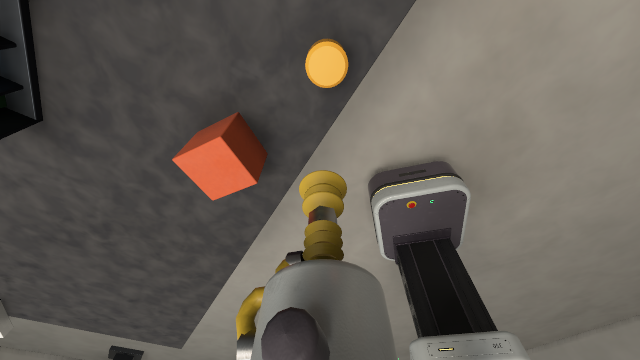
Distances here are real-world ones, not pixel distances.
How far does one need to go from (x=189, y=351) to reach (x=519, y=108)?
14.351ft

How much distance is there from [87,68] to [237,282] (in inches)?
85.58

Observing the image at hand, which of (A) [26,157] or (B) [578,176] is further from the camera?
(B) [578,176]

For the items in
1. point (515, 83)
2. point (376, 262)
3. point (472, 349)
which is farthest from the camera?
point (376, 262)

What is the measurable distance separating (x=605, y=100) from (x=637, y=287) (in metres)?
2.215

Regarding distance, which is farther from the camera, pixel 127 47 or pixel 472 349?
pixel 472 349

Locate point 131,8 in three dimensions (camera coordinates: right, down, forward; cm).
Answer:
(-21.9, -19.9, 27.8)

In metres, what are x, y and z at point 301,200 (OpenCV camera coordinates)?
(-0.119, 0.132, 1.539)

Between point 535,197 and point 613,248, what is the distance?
3.238 feet

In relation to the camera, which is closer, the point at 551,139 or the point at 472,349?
the point at 472,349

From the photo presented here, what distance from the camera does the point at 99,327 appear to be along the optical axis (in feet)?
2.740

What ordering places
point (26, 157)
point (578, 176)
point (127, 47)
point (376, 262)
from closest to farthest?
point (127, 47)
point (26, 157)
point (578, 176)
point (376, 262)

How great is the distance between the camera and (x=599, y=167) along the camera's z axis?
4.444 ft

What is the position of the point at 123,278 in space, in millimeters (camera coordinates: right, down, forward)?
(-523, 262, 637)

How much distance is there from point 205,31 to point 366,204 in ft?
4.524

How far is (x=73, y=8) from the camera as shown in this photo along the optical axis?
27.8cm

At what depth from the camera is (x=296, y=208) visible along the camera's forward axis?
5.193 feet

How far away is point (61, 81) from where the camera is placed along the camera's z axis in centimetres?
32.9

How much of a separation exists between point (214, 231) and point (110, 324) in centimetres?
69.1

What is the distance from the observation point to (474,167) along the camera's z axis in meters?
1.366

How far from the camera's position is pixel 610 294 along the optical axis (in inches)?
86.55

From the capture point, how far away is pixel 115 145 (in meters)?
0.389

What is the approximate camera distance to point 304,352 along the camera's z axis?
43mm
